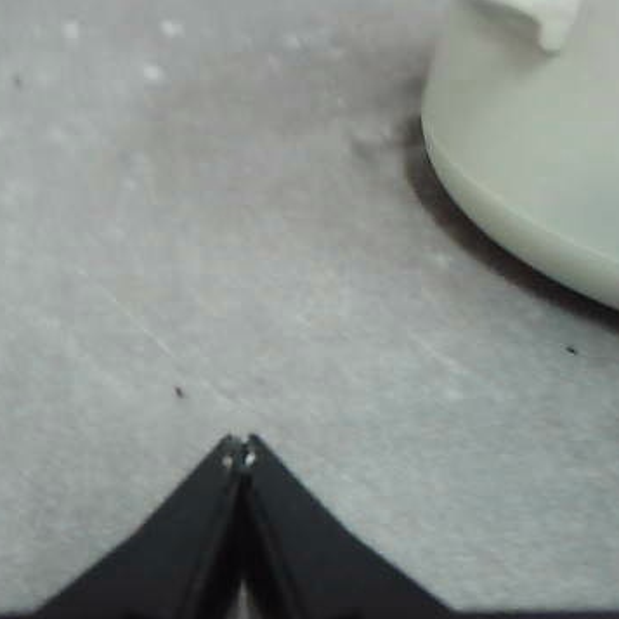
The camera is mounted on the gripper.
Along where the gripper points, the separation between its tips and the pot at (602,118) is 158 millimetres.
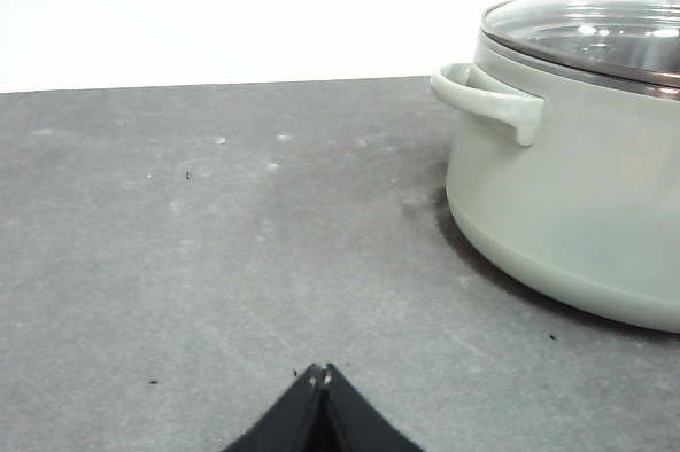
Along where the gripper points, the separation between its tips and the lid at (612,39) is 308 millimetres.
